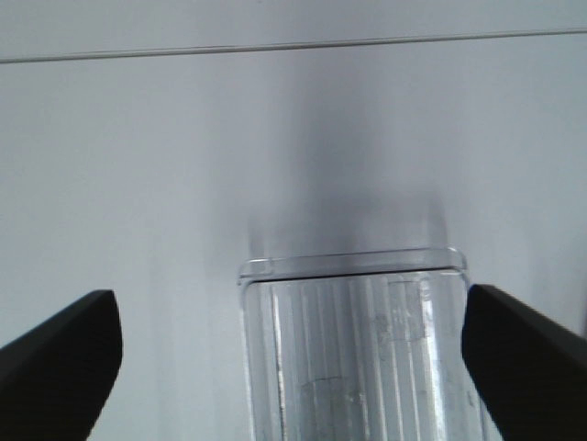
Quick one: depth of the surface at (271, 233)? Round it.
approximately 32 centimeters
how far away is the surface at (121, 104) from the camera in this shot
Round it.
approximately 32 centimeters
What's the z-distance of the surface at (347, 419) from the camera? Round it.
approximately 31 centimeters
ok so the surface at (518, 329) and the surface at (333, 353), which one is further away from the camera in this shot
the surface at (333, 353)
Depth to the surface at (287, 324), please. Round it.
approximately 31 centimeters
How far would I have to move to get from the surface at (271, 233) to the surface at (121, 104) in a straight line? Round it.
approximately 14 centimeters
What's the straight distance from the surface at (347, 419) over to the surface at (287, 63)? Round it.
approximately 25 centimeters
Where along the depth axis is the surface at (287, 63), counting from the camera? Round it.
approximately 33 centimeters
